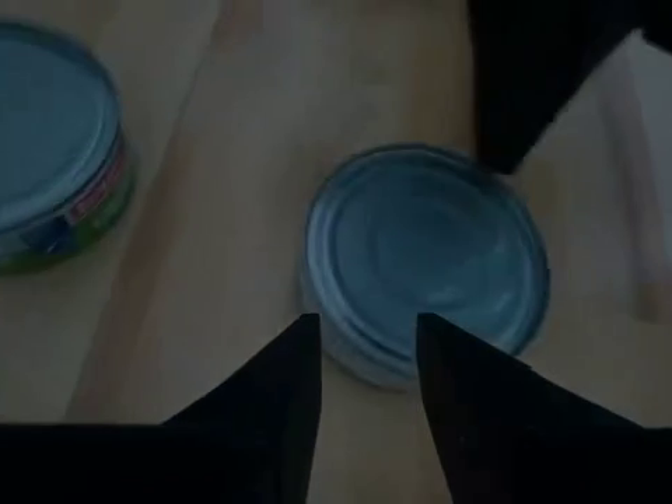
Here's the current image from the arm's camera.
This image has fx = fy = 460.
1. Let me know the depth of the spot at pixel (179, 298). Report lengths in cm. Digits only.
16.4
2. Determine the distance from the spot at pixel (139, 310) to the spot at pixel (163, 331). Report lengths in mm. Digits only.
12
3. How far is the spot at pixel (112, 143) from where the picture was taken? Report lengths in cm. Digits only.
15.1
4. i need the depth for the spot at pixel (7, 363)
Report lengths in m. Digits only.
0.145
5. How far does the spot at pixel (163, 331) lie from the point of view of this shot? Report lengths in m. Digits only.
0.159
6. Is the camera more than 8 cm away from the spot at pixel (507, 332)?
Yes.
